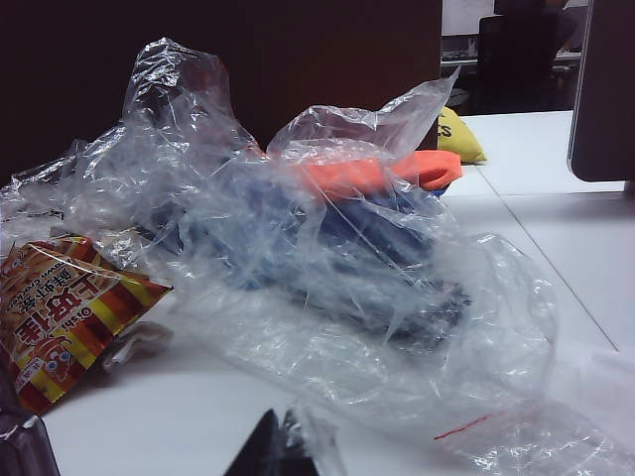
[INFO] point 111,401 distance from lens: 36 cm
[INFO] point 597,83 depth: 63 cm
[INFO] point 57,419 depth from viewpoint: 34 cm
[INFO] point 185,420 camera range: 33 cm
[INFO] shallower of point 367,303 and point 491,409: Point 491,409
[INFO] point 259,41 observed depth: 64 cm
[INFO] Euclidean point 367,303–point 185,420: 17 cm
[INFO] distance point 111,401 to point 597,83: 70 cm
